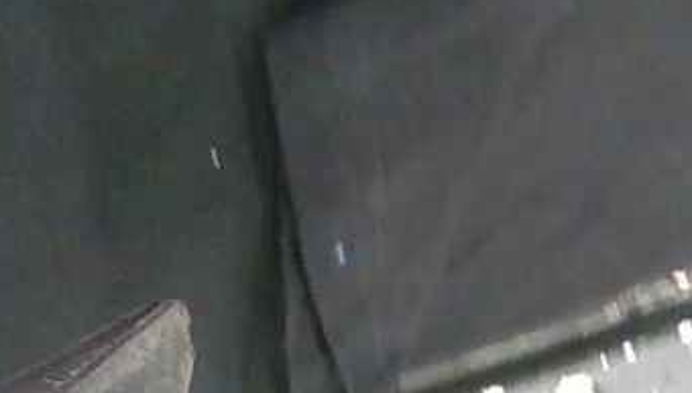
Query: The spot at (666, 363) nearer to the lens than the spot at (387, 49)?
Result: No.
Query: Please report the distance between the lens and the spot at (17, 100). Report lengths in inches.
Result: 7.3
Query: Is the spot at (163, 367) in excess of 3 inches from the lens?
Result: Yes.
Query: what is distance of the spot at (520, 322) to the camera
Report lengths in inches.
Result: 10.0
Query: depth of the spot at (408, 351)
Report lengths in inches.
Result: 9.6
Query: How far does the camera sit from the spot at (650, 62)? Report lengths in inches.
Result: 9.2
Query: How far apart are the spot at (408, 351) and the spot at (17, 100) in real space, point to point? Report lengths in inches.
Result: 4.7
